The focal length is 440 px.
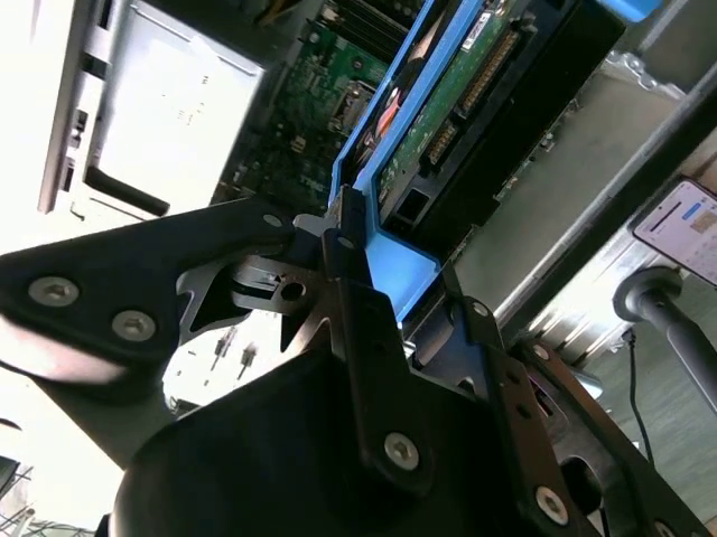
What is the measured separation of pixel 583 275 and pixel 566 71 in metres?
0.486

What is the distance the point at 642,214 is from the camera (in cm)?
48.0

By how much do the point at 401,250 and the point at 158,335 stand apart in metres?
0.077

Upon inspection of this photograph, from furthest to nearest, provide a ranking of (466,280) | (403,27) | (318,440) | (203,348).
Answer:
1. (203,348)
2. (466,280)
3. (403,27)
4. (318,440)

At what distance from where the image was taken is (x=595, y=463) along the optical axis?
0.092m

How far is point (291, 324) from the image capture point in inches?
4.33

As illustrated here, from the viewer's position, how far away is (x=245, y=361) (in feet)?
1.890

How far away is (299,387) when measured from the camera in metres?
0.074

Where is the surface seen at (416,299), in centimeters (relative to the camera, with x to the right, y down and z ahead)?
(1.8, 1.0, 13.9)

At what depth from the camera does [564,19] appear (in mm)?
101

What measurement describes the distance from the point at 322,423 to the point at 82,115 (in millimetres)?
283

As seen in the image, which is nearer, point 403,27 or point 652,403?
point 403,27

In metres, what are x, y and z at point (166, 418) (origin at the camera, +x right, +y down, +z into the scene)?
(-0.029, 0.023, 0.067)

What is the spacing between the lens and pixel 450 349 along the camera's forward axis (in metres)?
0.116

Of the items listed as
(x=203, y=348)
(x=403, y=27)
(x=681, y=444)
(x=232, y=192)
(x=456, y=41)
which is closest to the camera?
(x=456, y=41)

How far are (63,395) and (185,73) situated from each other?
25.1 cm

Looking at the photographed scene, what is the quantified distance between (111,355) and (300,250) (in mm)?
56

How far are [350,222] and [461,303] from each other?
0.040m

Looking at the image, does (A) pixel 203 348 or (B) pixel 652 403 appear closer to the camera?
(A) pixel 203 348

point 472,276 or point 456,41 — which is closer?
point 456,41

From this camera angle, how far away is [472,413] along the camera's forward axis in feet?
0.289

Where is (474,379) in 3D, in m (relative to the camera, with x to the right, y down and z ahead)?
(0.026, 0.025, 0.097)

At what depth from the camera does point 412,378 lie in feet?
0.257
